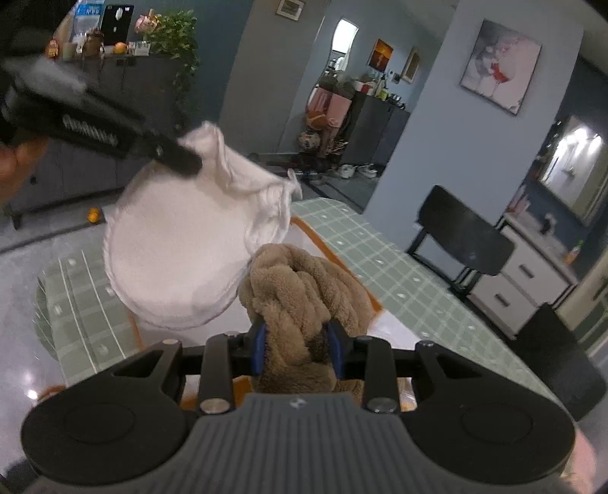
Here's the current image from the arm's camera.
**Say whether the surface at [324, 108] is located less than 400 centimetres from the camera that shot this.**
Yes.

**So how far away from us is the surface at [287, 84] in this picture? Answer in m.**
2.302 metres.

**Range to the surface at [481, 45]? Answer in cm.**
118.6 centimetres.

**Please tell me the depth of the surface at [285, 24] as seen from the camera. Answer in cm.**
181.9 centimetres.

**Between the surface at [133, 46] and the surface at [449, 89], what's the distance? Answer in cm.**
198.0 centimetres.

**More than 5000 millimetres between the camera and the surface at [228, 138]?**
No.

